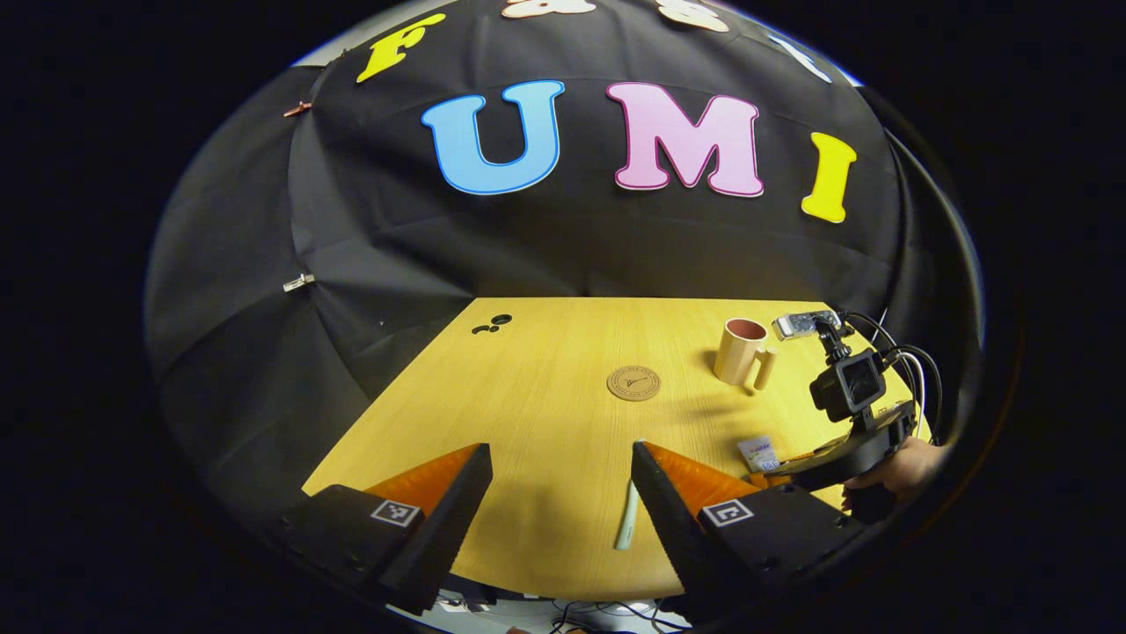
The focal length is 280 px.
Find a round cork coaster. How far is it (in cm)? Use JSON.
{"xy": [635, 381], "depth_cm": 45.0}
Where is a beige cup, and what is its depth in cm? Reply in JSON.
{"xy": [744, 349], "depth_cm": 37.3}
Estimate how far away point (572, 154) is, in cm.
49.6
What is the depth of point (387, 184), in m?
0.531
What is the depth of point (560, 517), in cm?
24.5
